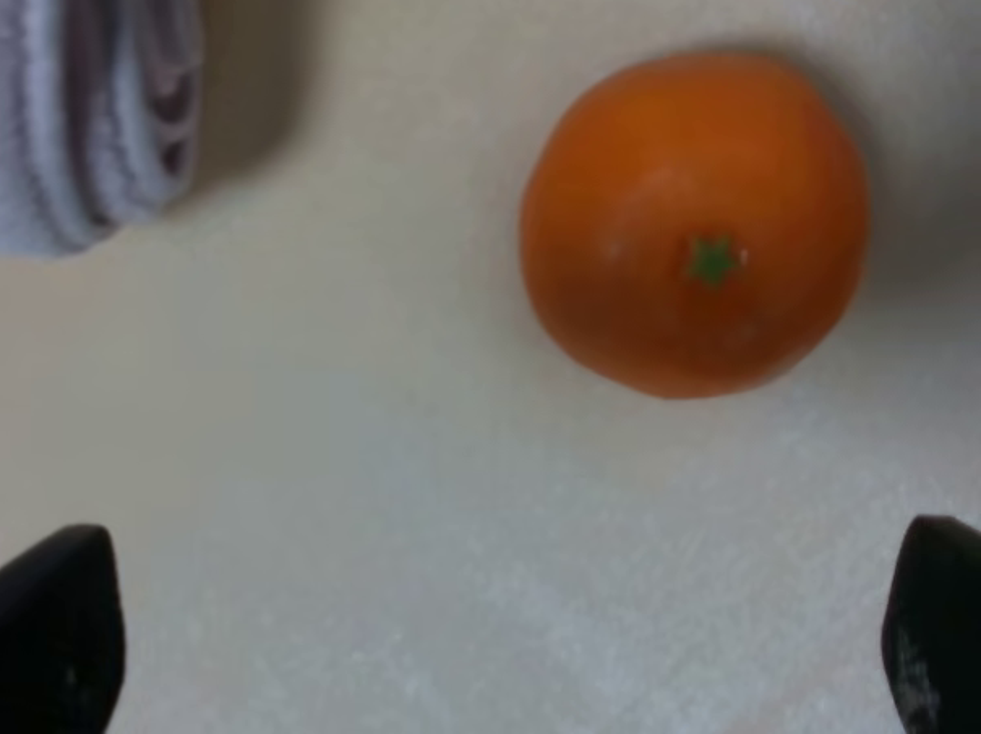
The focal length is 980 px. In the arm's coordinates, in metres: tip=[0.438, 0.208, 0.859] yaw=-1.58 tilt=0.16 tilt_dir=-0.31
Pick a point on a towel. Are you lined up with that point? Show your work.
Towel: at (75, 52)
Where the gripper would land: (458, 337)
Gap right in the image: about -0.067 m
Gap up in the image: about 0.067 m
Image right, in the arm's axes = (cos(yaw), sin(yaw)) = (cos(-1.58), sin(-1.58)) = (-0.009, -1.000)
Image up, in the arm's axes = (-sin(yaw), cos(yaw)) = (1.000, -0.009)
Move = gap right * image right + gap up * image up = -0.067 * (-0.009, -1.000) + 0.067 * (1.000, -0.009) = (0.068, 0.066) m
New position = tip + move = (0.438, 0.208) + (0.068, 0.066) = (0.506, 0.274) m
Length of the move = sqrt(0.068^2 + 0.066^2) = 0.095 m
Lined up (within 0.02 m)? 0.095 >= 0.02, so no
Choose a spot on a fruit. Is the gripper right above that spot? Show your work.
Fruit: at (694, 224)
Where the gripper would land: (458, 337)
Gap right in the image: about 0.045 m
Gap up in the image: about 0.035 m
Image right, in the arm's axes = (cos(yaw), sin(yaw)) = (cos(-1.58), sin(-1.58)) = (-0.009, -1.000)
Image up, in the arm's axes = (-sin(yaw), cos(yaw)) = (1.000, -0.009)
Move = gap right * image right + gap up * image up = 0.045 * (-0.009, -1.000) + 0.035 * (1.000, -0.009) = (0.035, -0.045) m
New position = tip + move = (0.438, 0.208) + (0.035, -0.045) = (0.473, 0.163) m
Length of the move = sqrt(0.035^2 + (-0.045)^2) = 0.057 m
Lined up (within 0.02 m)? 0.057 >= 0.02, so no
